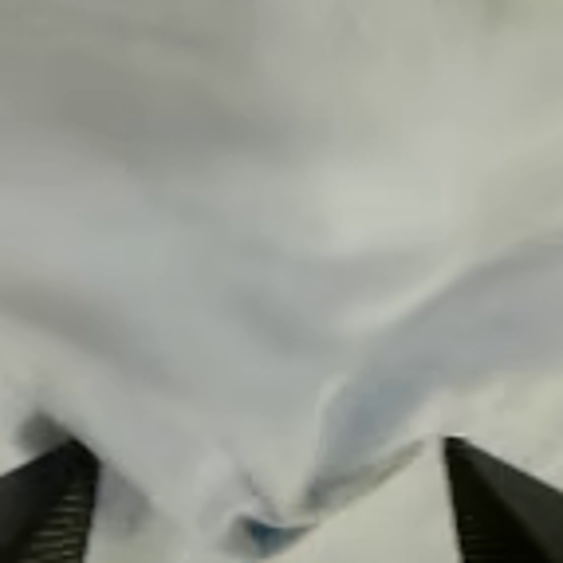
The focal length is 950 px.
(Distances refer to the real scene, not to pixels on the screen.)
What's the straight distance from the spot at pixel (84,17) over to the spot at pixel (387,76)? 5.5 centimetres.
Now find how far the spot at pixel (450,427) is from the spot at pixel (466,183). 7.2 centimetres.
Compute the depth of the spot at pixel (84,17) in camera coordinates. 14.6 centimetres.
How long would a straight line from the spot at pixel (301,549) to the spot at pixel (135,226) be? 11.2 centimetres.
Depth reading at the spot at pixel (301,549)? 24.2 centimetres.
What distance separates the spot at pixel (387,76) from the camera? 17.1 centimetres.
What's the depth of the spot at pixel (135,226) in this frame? 16.9 centimetres.
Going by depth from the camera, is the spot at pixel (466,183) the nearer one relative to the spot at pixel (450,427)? Yes.
